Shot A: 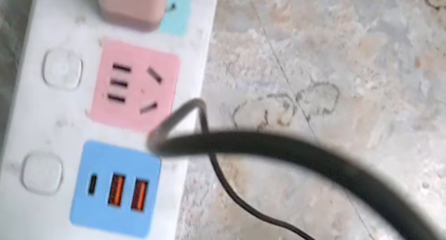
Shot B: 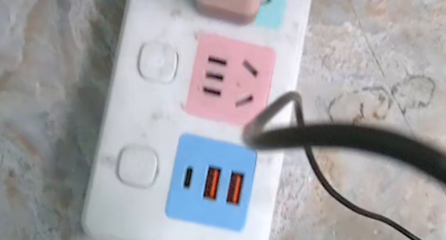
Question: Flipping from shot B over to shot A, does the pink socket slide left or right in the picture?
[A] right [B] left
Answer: [B] left

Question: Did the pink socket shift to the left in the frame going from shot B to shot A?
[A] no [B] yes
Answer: [B] yes

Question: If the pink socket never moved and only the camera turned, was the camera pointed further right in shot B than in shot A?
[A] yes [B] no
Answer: [B] no

